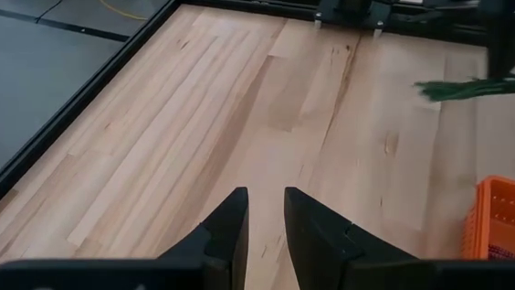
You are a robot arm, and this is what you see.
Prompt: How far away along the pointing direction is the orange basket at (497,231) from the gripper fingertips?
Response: Approximately 16.7 cm.

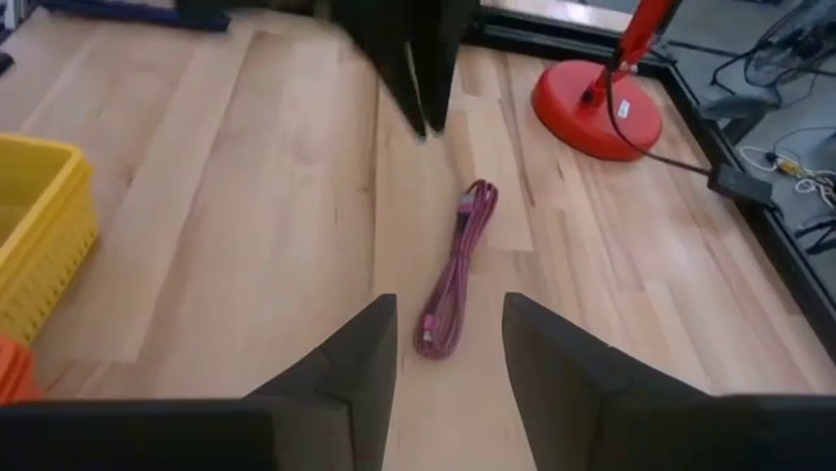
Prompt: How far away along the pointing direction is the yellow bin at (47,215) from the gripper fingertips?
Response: Approximately 11.4 cm.

